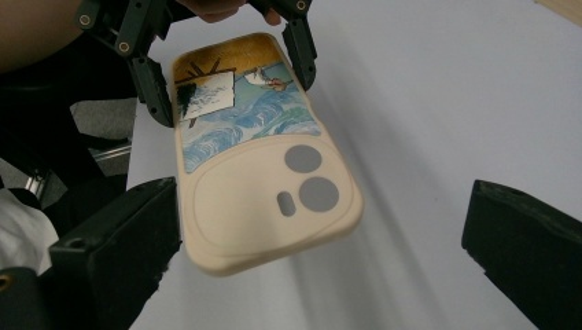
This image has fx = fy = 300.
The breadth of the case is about 78 mm.
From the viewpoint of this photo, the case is 140 mm away.
